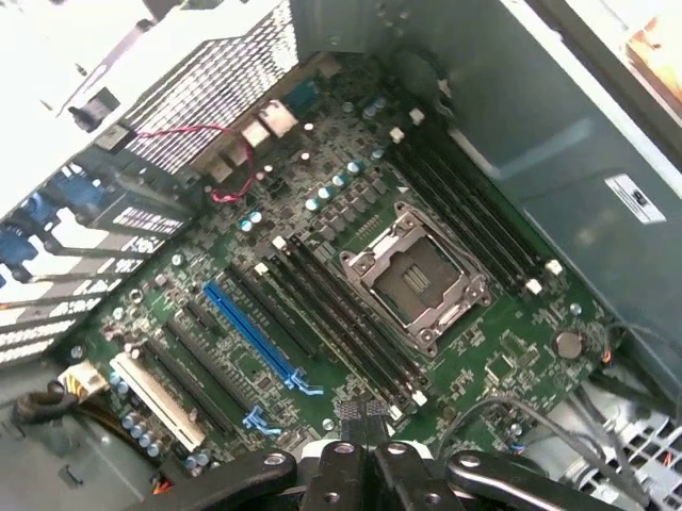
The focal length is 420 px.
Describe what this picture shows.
A black gripper reaches into an open grey computer case holding a green motherboard with a square metal CPU socket, black memory slots, and blue and white expansion slots.

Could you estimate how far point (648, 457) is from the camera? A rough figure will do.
~30 centimeters

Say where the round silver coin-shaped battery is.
The round battery is on the green circuit board, to the right of the square metal socket.

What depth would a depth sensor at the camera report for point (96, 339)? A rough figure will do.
~31 centimeters

